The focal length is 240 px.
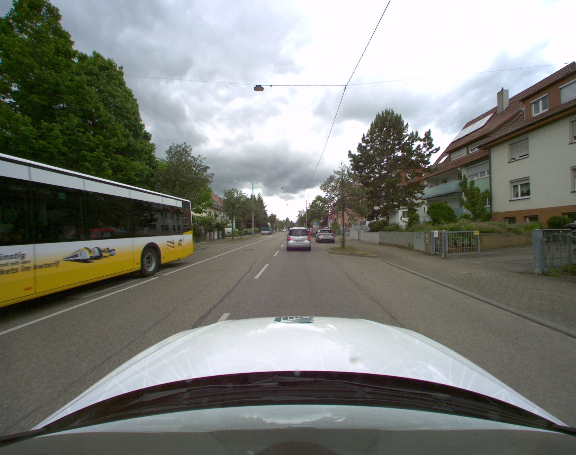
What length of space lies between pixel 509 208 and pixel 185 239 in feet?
74.7

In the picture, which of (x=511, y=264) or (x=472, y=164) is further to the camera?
(x=472, y=164)

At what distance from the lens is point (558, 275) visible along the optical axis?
6565 millimetres

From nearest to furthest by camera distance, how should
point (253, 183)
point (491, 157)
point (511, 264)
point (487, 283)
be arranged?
point (487, 283) < point (511, 264) < point (491, 157) < point (253, 183)

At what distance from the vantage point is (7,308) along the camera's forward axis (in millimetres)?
4052

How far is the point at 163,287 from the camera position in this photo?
656 centimetres

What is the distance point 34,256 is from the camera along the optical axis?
14.5 feet

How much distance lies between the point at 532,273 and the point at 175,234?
39.0 feet

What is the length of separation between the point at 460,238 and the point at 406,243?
9.94ft

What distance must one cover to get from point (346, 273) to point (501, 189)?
743 inches

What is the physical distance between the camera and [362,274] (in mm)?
7965

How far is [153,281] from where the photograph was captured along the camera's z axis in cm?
747

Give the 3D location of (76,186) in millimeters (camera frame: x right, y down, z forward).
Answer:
(-4749, -918, 5419)

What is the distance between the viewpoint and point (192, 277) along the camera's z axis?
7807 millimetres

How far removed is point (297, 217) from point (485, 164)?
59.2m

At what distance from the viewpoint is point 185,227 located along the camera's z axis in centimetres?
1046

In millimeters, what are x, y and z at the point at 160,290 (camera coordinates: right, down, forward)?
(-3314, 1612, 6236)

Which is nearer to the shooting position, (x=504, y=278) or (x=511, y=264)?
(x=504, y=278)

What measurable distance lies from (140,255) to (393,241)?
1530 centimetres

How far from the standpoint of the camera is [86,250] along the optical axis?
218 inches

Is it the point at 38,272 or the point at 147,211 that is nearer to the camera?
the point at 38,272

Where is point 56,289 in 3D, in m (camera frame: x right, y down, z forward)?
(-4.62, 1.21, 4.82)

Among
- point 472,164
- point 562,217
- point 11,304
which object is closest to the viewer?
point 11,304
